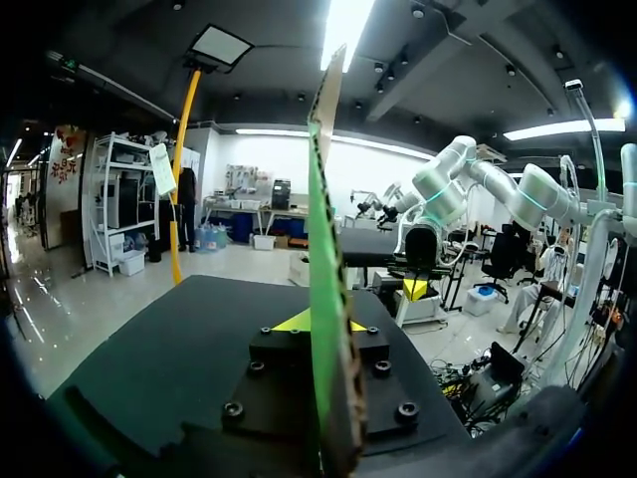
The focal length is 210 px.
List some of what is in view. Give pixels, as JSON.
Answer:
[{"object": "cardboard box", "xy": [328, 300]}]

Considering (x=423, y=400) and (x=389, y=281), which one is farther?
(x=389, y=281)

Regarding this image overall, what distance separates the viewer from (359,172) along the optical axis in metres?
4.673

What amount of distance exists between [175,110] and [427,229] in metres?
4.948

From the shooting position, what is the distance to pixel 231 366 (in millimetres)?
300

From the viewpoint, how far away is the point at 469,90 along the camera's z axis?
2257mm

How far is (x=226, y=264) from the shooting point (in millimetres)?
2922

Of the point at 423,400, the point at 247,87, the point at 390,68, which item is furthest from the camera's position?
the point at 247,87

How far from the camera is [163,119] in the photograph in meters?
3.013

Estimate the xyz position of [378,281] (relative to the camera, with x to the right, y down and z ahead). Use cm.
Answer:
(62.7, 51.1, 215.0)

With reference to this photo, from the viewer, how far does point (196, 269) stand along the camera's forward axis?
2.543m

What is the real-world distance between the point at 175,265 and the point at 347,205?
4149 mm

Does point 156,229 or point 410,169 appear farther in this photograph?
point 410,169

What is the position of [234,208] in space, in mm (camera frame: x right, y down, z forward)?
(-1834, -533, 4225)

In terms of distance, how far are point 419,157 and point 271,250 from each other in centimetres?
428.1

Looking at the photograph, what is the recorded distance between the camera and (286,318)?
1.644 feet

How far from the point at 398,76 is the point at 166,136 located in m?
3.990

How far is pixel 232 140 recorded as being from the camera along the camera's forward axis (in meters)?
4.465
